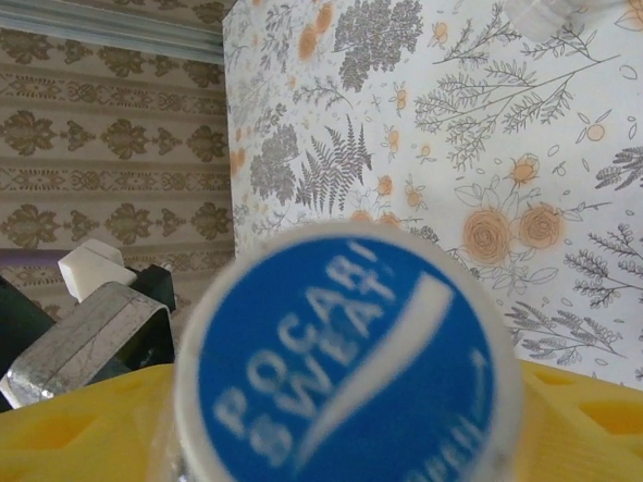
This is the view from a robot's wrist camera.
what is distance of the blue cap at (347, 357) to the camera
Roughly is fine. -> Roughly 6 cm from the viewpoint.
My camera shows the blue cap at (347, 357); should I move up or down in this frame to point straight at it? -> Up, in the camera frame.
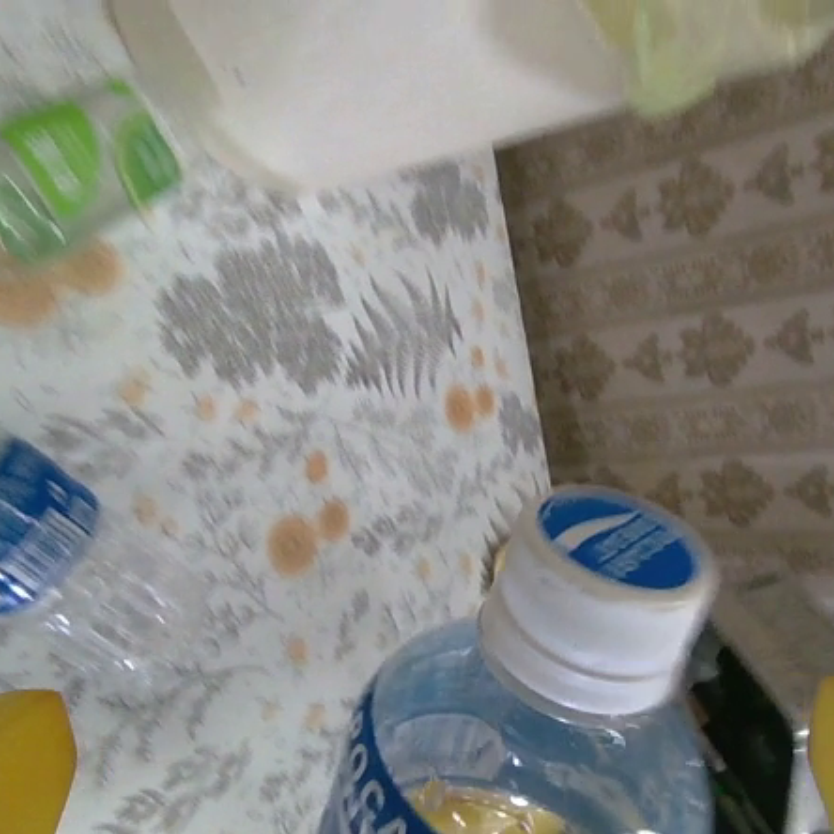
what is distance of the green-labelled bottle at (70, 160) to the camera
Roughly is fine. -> Roughly 31 cm from the viewpoint.
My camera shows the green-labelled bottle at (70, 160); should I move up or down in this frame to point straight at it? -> Up, in the camera frame.
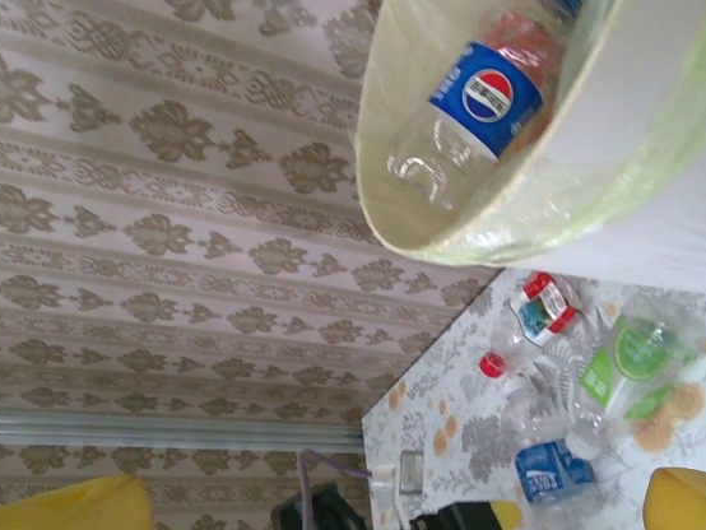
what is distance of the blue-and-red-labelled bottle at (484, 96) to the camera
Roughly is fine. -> Roughly 27 cm from the viewpoint.
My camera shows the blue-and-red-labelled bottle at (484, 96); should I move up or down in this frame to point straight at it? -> Up, in the camera frame.
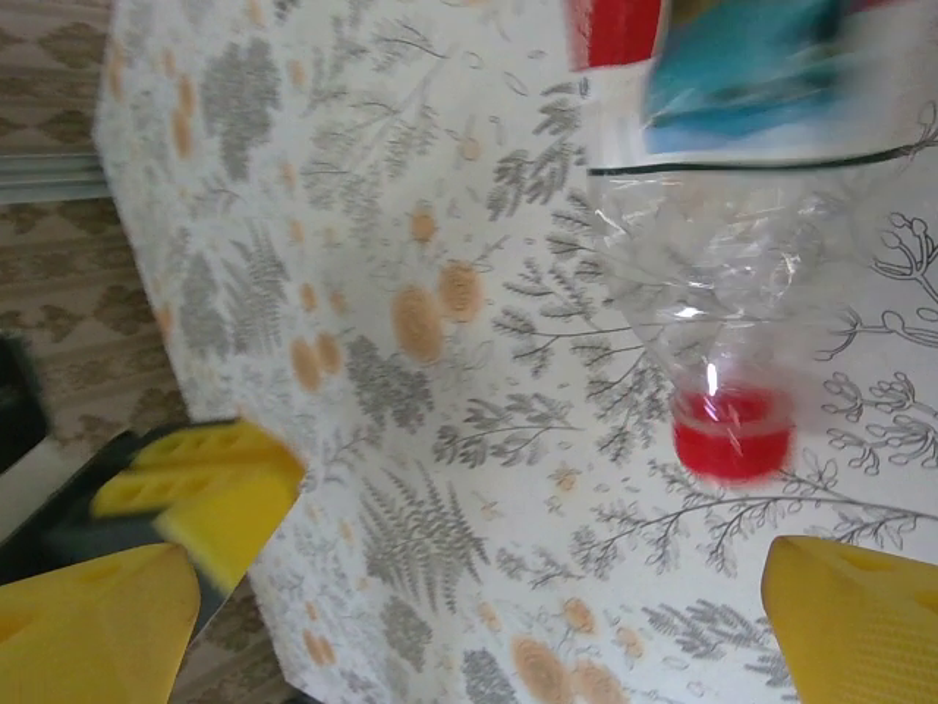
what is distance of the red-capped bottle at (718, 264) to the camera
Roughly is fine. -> Roughly 18 cm from the viewpoint.
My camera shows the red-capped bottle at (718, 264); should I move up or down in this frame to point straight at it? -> Up, in the camera frame.
